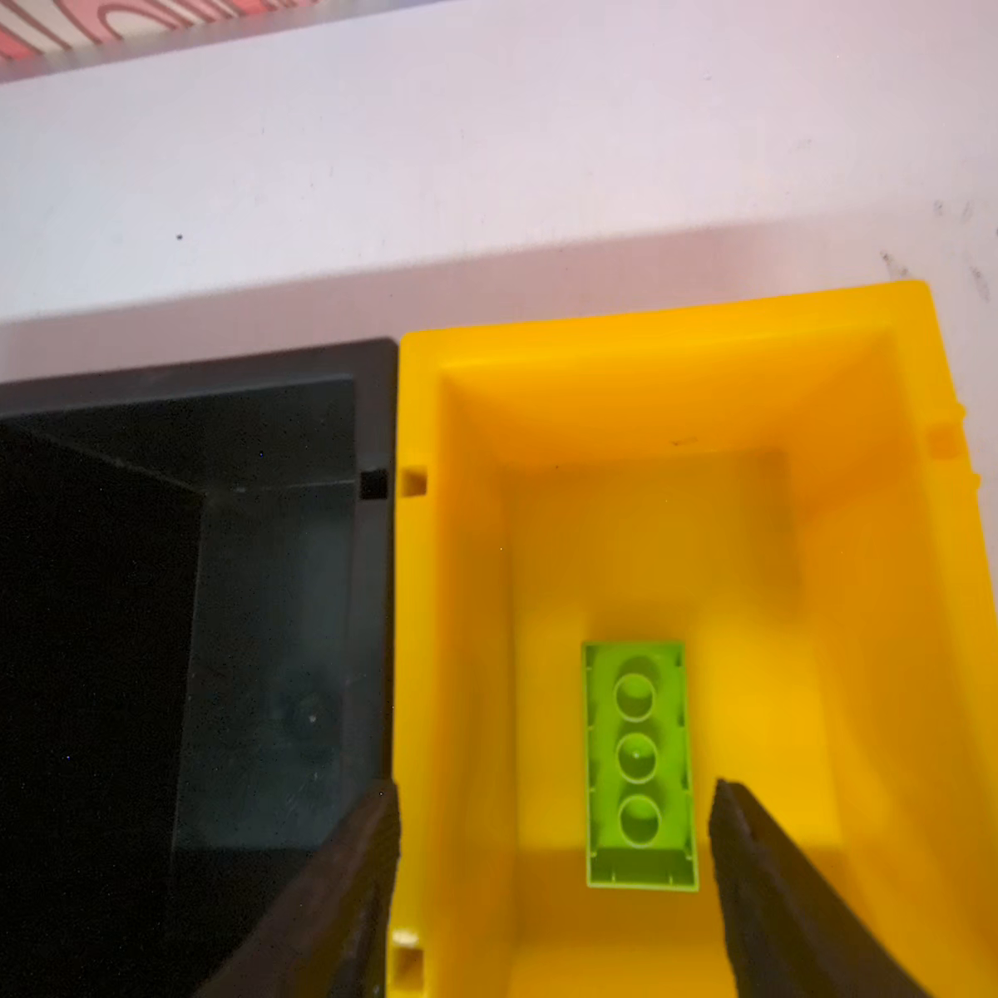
Can you estimate how wide the green brick located at 637,698 actually is?
Answer:
31 millimetres
Estimate, in the real 3D scene, the distance from the green brick located at 637,698 to the yellow container located at 698,476.
Answer:
72 millimetres
What's the z-distance of the black container located at 149,736 from the camera?
Answer:
186 millimetres
For this image, determine the depth of the yellow container located at 698,476.
Answer:
192 millimetres
